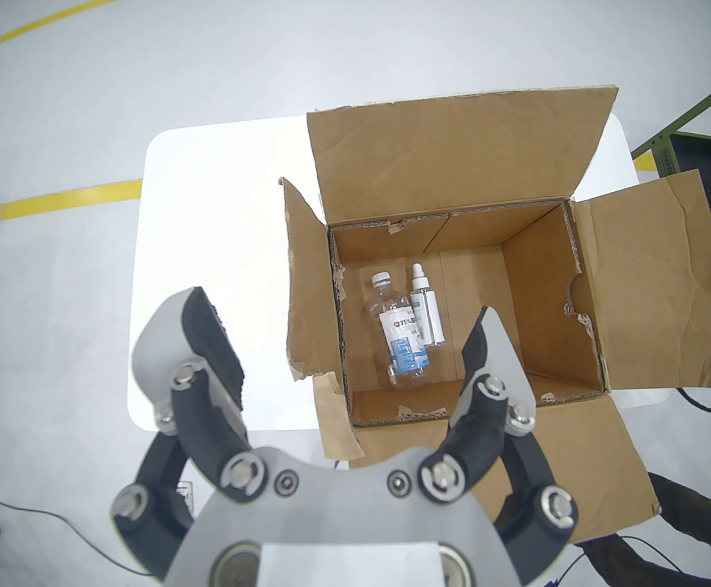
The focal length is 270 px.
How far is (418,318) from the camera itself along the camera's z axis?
0.42m

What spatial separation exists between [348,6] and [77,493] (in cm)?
262.5

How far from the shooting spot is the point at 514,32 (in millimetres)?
1244

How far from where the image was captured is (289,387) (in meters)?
0.45

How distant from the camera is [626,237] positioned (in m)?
0.28

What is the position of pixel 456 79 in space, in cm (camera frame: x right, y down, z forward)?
(53.8, -103.1, 121.3)

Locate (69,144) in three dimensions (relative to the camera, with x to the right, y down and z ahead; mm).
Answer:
(-1396, -763, 1219)

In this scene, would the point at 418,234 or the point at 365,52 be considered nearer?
the point at 418,234

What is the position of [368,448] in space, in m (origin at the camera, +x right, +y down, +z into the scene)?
(0.025, 0.160, 0.273)

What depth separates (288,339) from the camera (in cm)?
18.5

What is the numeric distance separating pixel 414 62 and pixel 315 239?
4.887ft

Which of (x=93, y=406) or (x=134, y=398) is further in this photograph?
(x=93, y=406)

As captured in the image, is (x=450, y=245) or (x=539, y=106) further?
(x=450, y=245)

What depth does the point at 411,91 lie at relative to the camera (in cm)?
120.9

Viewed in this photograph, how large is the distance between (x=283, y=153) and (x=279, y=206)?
112 millimetres

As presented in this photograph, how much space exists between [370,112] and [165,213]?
46.6 centimetres

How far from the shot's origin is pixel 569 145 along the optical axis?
0.867ft

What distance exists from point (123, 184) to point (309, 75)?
101.7 cm

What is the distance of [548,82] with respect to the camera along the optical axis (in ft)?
3.94

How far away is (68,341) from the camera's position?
1.08 metres

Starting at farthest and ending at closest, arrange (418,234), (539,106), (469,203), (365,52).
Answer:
(365,52) → (418,234) → (469,203) → (539,106)

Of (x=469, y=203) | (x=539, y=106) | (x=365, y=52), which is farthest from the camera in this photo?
(x=365, y=52)

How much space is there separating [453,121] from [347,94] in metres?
1.25
